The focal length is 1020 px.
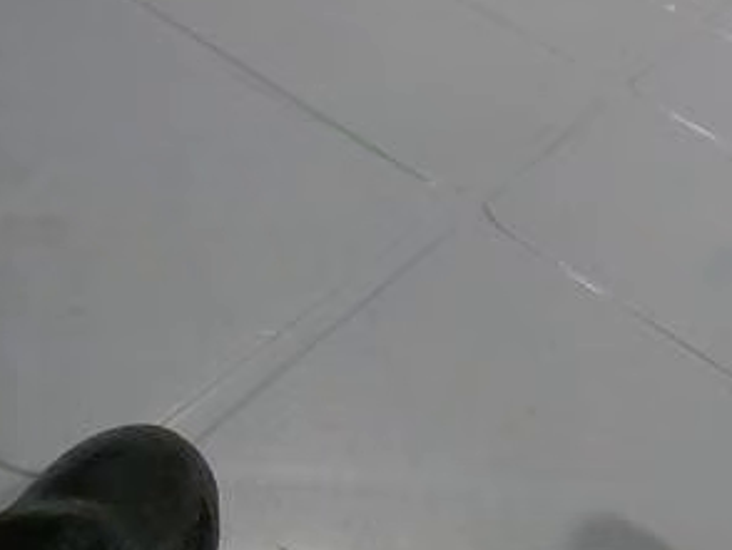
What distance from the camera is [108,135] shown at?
19.0 cm

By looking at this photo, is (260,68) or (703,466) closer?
(703,466)

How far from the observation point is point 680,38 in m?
0.346

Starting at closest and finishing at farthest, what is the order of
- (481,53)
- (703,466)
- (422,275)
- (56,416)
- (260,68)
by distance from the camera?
1. (56,416)
2. (703,466)
3. (422,275)
4. (260,68)
5. (481,53)

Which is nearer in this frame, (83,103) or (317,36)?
(83,103)

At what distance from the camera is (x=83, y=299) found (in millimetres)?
148

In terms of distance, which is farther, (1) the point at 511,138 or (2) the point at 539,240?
(1) the point at 511,138

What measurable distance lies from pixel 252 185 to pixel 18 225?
0.044 metres

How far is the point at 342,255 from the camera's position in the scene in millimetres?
176

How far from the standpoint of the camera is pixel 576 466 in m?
0.143

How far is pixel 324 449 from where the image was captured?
13.3 cm

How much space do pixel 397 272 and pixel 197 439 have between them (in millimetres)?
58

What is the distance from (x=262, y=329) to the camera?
152 mm

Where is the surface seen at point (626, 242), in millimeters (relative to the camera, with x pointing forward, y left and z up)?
(207, -54, 7)

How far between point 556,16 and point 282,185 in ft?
0.552

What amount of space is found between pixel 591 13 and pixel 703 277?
162 millimetres

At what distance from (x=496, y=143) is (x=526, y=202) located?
26 mm

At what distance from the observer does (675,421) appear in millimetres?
159

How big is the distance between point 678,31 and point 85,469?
314 millimetres

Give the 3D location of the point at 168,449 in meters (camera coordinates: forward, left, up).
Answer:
(0.093, 0.018, -0.016)

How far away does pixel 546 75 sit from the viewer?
0.278 m

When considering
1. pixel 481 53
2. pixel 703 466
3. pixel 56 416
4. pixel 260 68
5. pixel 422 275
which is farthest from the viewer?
pixel 481 53

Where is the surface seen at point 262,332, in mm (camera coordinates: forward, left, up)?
(152, 15, -9)
